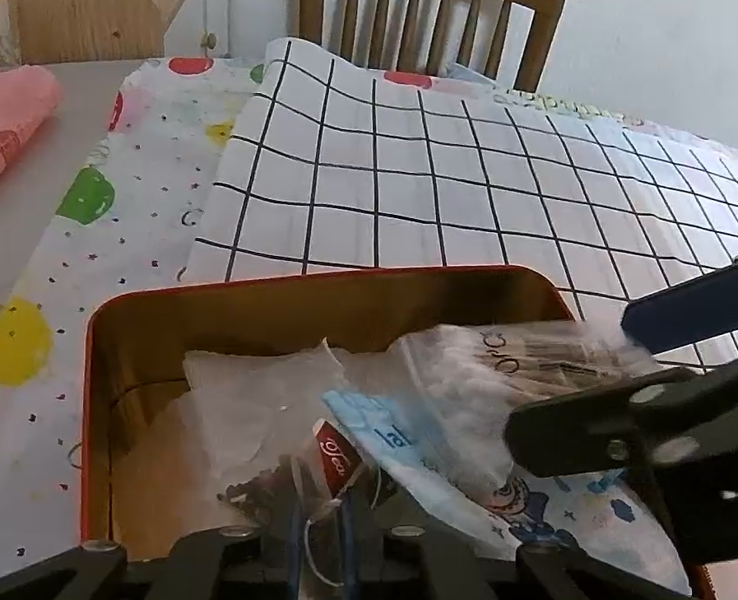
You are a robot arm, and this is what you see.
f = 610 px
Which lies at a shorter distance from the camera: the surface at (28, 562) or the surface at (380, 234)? The surface at (28, 562).
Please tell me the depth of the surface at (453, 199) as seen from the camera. 39.3 centimetres.
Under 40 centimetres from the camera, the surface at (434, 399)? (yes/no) Yes.
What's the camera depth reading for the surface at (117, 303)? 20.7 centimetres.
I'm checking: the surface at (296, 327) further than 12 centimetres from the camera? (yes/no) Yes.
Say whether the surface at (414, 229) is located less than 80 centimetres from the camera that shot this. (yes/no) Yes.
